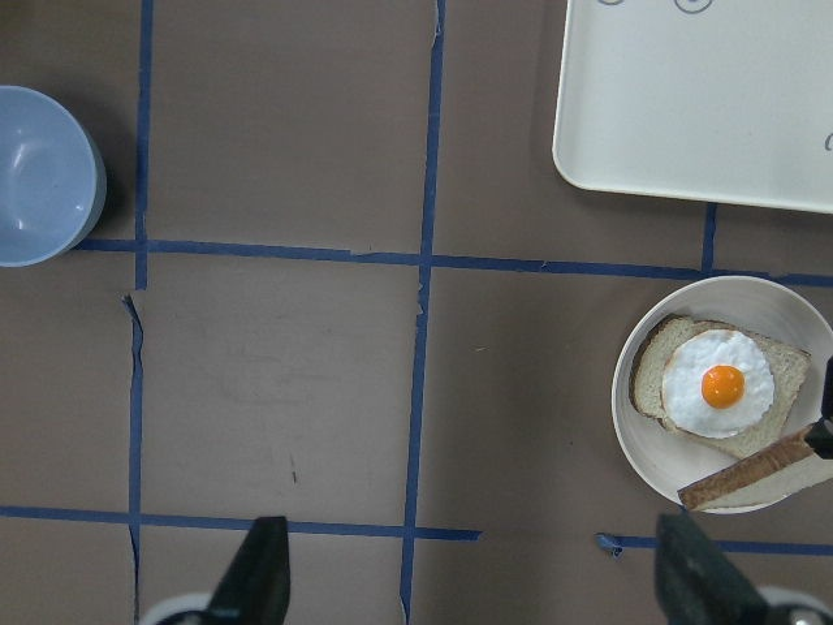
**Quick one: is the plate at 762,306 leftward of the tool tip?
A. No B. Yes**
A

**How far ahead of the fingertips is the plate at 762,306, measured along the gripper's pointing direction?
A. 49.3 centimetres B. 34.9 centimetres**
B

